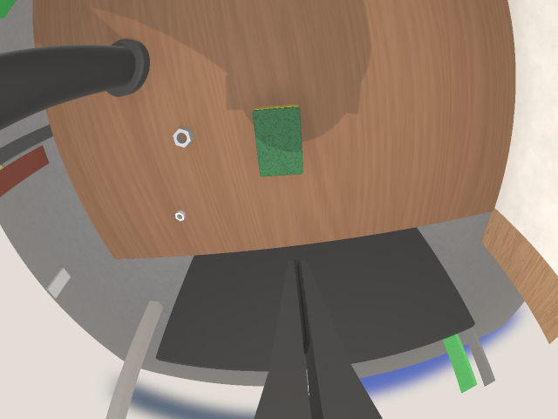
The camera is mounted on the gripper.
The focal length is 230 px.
The axial distance from the jaws to the nut at (179, 216) is ten inches.
The forward offset of the nut at (179, 138) from the gripper's fingertips along the gripper's axis is nine inches.
Looking down the gripper's axis, the fingertips are behind the sponge at (278, 140) by eight inches.
The spot at pixel (91, 142) lies ahead of the gripper tips, along the gripper axis, by ten inches.
From the end effector fingertips to the spot at pixel (465, 131) it is fifteen inches.
